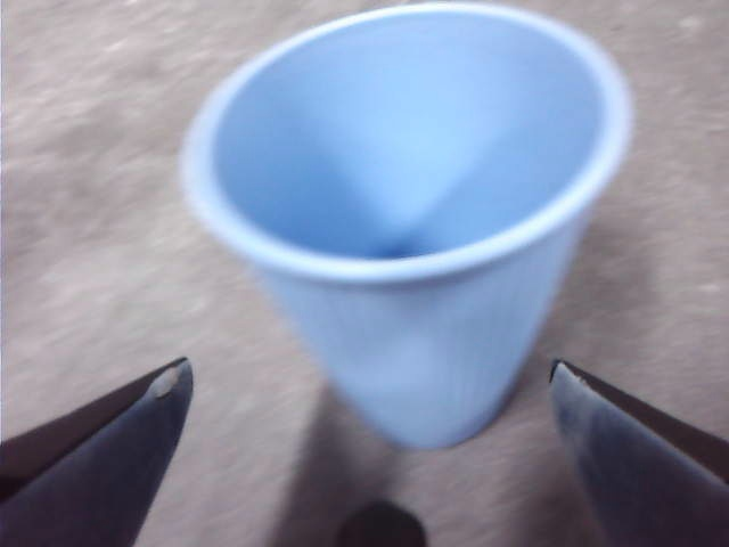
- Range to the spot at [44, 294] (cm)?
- roughly 23.5 cm
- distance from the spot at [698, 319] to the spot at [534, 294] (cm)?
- roughly 11.3 cm
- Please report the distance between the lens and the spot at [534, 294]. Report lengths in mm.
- roughly 100 mm
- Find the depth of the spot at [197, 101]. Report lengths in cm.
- roughly 32.1 cm
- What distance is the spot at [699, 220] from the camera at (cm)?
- roughly 20.6 cm
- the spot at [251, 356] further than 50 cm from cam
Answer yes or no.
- no
